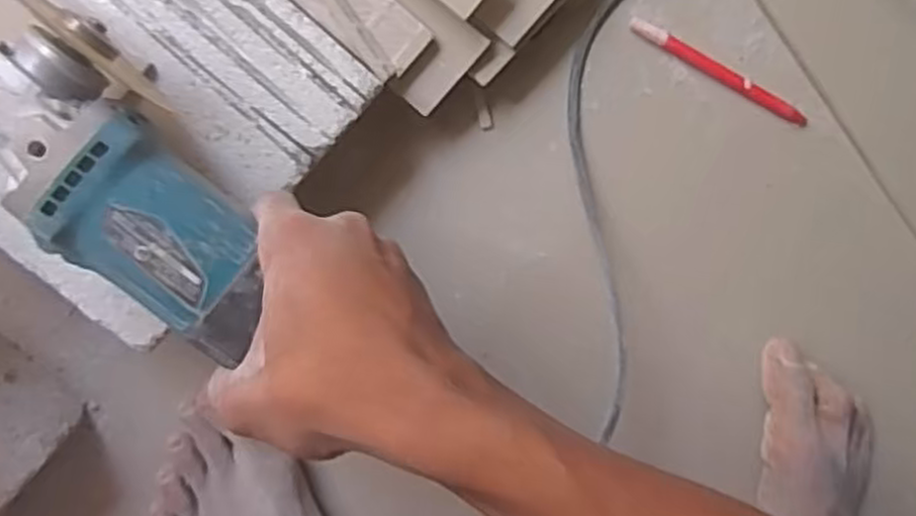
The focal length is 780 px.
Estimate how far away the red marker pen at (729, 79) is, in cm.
50.8
